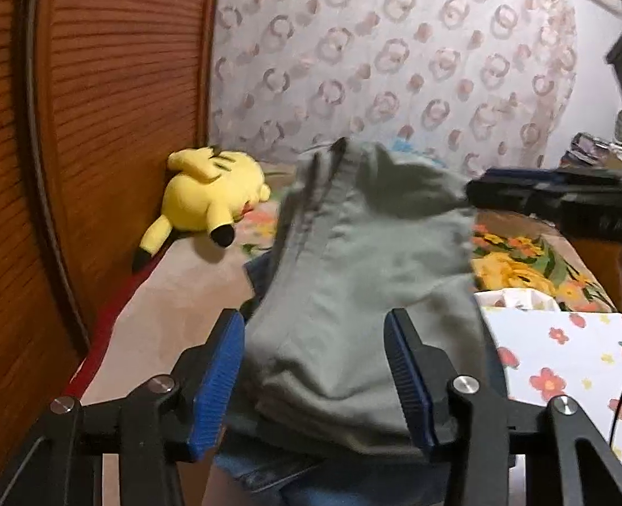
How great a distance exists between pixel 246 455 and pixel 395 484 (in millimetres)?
76

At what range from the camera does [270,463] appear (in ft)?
0.493

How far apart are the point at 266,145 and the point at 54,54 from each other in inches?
69.01

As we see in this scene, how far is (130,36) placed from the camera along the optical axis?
22.07 inches

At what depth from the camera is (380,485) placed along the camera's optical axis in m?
0.145

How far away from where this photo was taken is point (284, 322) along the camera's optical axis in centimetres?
16.9

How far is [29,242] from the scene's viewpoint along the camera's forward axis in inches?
18.04

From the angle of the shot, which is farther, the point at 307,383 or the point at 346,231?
the point at 346,231

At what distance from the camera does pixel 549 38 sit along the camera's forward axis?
1442mm

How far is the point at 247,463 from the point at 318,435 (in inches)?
1.61

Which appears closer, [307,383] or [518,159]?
[307,383]

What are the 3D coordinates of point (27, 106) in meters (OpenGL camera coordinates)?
(-0.424, 0.209, -0.365)

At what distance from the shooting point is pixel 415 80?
5.773 feet

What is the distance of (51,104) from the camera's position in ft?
1.318

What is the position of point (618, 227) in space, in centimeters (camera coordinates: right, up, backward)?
(14.2, 0.9, -11.7)

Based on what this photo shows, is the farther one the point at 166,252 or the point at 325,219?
the point at 166,252

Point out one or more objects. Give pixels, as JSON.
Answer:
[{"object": "white flower-print sheet", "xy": [607, 374]}]

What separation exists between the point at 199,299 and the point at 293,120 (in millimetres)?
1568
